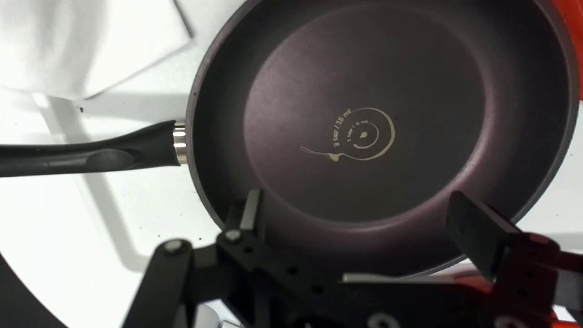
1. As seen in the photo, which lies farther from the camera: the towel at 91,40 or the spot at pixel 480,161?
The spot at pixel 480,161.
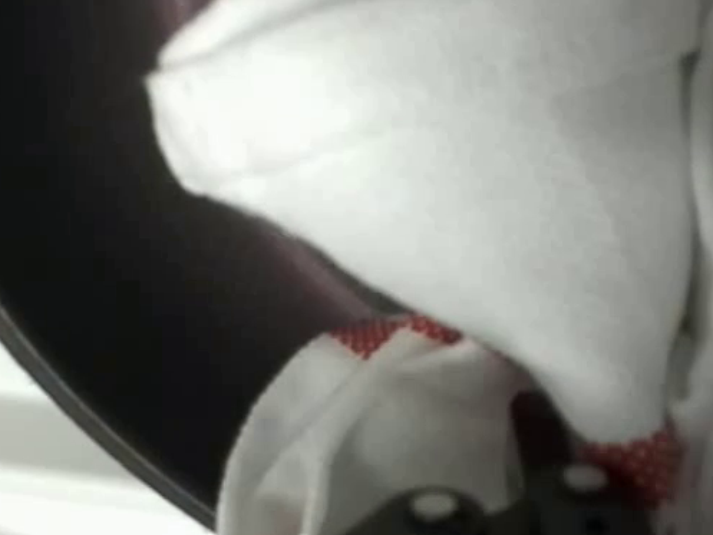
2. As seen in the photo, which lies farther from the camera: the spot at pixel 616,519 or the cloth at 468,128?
The cloth at 468,128.
